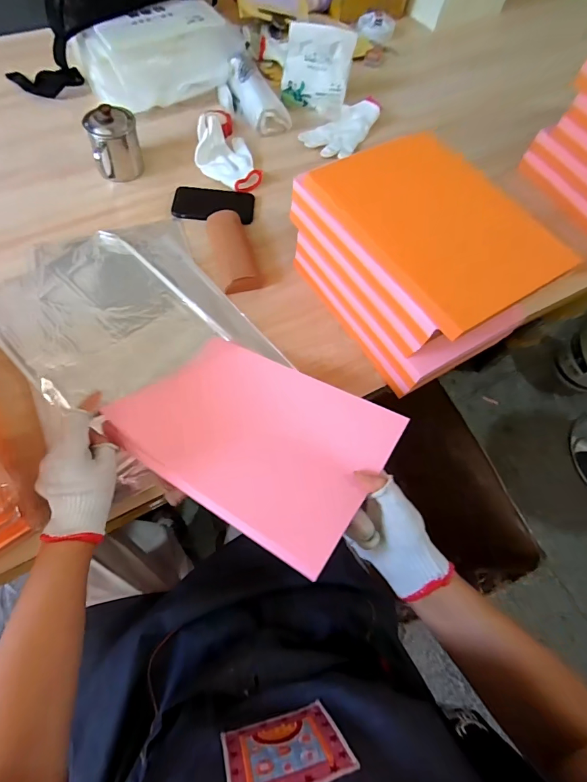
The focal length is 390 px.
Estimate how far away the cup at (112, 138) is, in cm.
73.1
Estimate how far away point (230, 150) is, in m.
0.746
